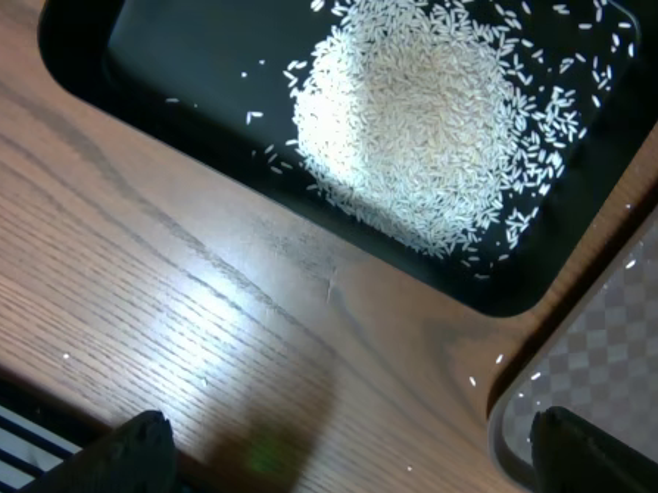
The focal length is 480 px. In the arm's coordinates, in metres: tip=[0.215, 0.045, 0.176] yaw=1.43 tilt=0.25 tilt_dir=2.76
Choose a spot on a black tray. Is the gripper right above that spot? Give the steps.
Black tray: at (134, 52)
Where the gripper would land: (328, 253)
Offset right in the picture ≈ -0.101 m
Offset up in the picture ≈ 0.109 m
Picture right, in the arm's axes = (cos(yaw), sin(yaw)) = (cos(1.43), sin(1.43)) = (0.140, 0.990)
Picture up, in the arm's axes = (-sin(yaw), cos(yaw)) = (-0.990, 0.140)
Move = offset right × picture right + offset up × picture up = -0.101 × (0.140, 0.990) + 0.109 × (-0.990, 0.140) = (-0.122, -0.085) m
New position = tip + move = (0.215, 0.045) + (-0.122, -0.085) = (0.093, -0.040) m
Distance to move = √((-0.122)² + (-0.085)²) = 0.149 m
Lined up (within 0.02 m)? 0.149 ≥ 0.02, so no
